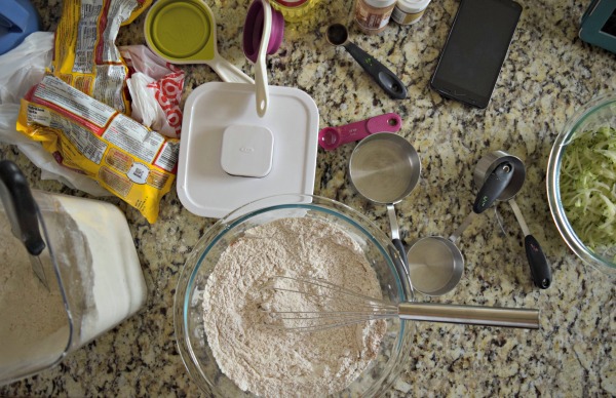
Measured in 3D, the distance from the white square lid at 212,156 to the yellow snack bag at 101,143 is 13 cm.
The camera sees the stainless steel measuring cup at 386,175 at a depth of 80 cm.
Relative to the camera, the white square lid at 212,156 sits at a depth of 78 cm.
Looking at the spot at pixel 159,70 and the metal whisk at 362,309, the one further back is the spot at pixel 159,70.
Along the camera's viewing axis, the white plastic bag at 154,90 is 78 cm out.
